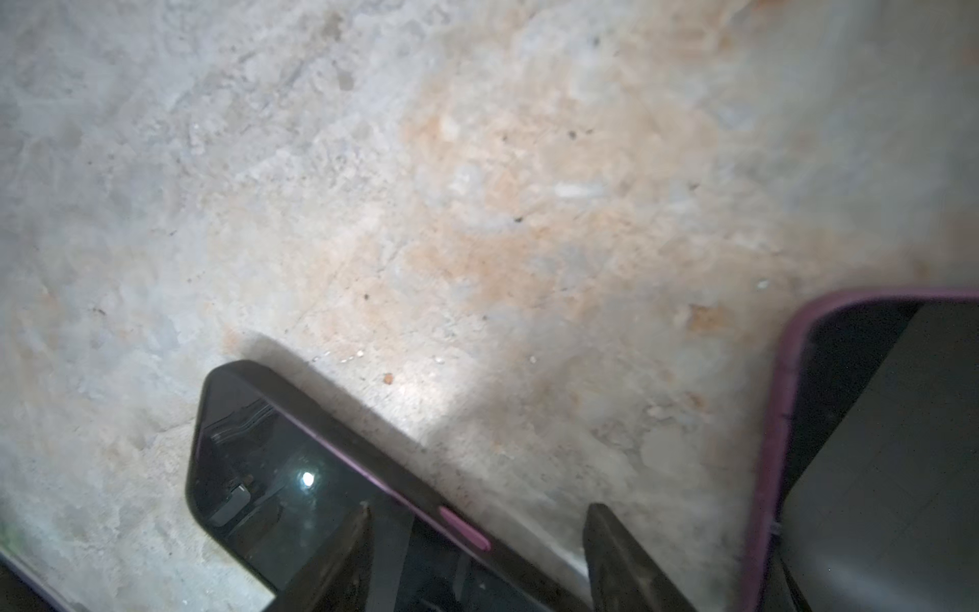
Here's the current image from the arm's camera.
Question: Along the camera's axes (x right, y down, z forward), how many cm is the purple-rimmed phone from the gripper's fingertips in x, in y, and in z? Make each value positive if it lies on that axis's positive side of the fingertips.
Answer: (7.4, -2.9, -2.8)

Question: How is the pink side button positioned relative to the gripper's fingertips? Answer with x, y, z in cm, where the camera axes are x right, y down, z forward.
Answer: (-0.1, 0.4, 0.9)

